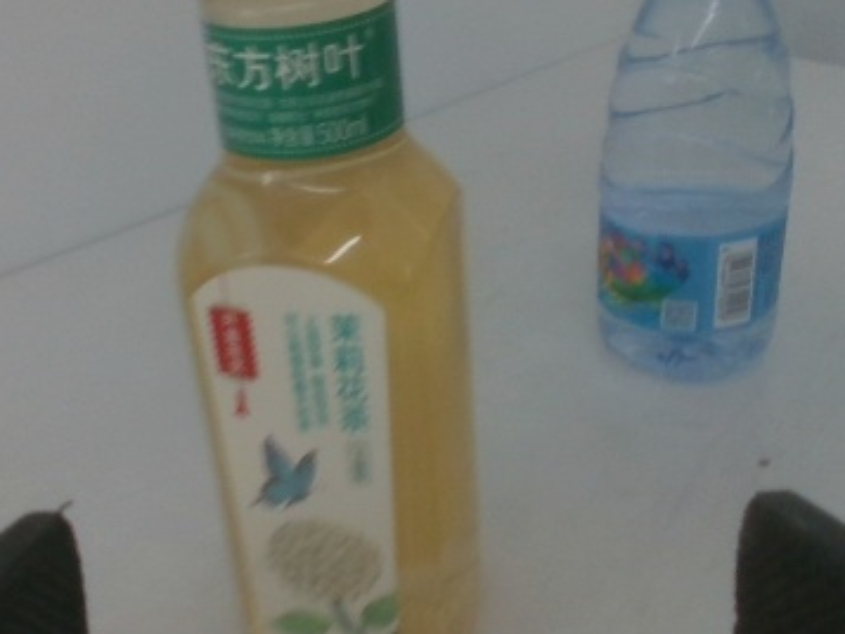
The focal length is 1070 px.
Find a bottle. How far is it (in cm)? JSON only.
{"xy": [697, 159], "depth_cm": 33.0}
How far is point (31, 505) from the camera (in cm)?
36.2
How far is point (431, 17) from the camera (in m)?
0.643
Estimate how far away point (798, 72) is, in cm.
62.9
